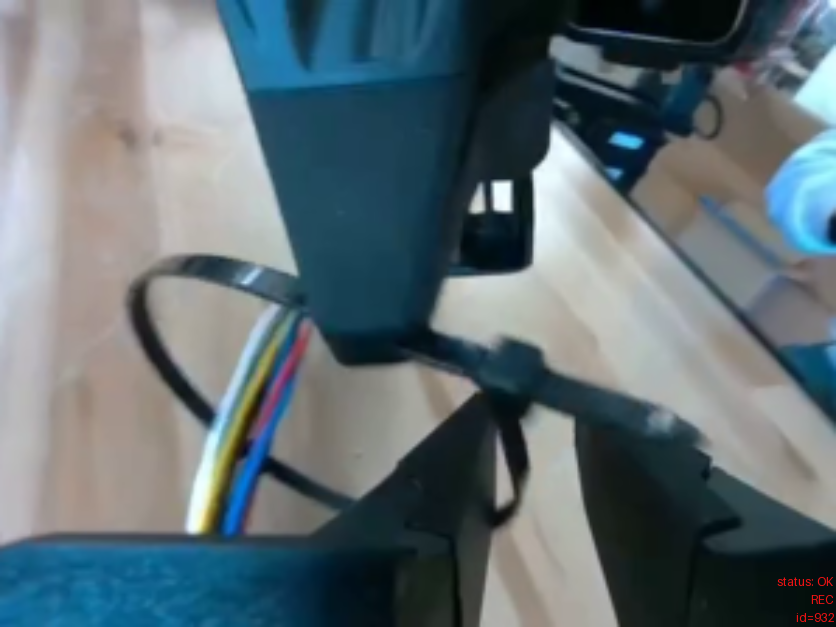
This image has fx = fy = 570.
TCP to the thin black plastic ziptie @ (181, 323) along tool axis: 7cm
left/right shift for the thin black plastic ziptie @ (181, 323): left: 11cm
